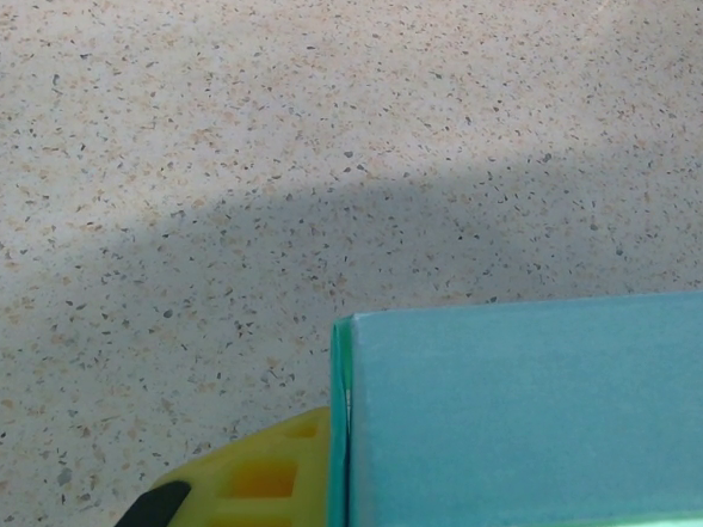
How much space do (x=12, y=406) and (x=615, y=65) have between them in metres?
0.358

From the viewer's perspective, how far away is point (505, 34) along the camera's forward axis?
0.927ft

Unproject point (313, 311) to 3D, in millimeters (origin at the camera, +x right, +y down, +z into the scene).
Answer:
(-16, 20, 192)

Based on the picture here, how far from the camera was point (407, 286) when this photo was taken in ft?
0.668

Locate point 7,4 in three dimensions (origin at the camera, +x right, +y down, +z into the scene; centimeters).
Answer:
(-16.7, -12.6, 22.2)

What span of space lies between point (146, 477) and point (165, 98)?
0.538 ft

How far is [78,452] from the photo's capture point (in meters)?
0.157

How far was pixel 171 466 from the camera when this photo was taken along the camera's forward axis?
0.160 metres

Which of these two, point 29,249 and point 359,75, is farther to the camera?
point 359,75

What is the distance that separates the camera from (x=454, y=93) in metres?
0.254

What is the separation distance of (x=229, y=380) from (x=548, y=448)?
0.136 meters

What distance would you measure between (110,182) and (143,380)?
8.7cm

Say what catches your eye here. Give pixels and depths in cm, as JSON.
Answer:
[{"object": "card", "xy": [541, 420], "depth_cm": 6.5}]

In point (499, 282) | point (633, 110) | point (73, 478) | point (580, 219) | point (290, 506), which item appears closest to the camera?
point (290, 506)

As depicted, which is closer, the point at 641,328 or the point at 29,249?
the point at 641,328

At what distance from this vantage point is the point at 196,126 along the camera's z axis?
216 mm

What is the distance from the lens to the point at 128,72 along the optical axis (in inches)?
8.66

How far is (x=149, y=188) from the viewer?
0.199 m
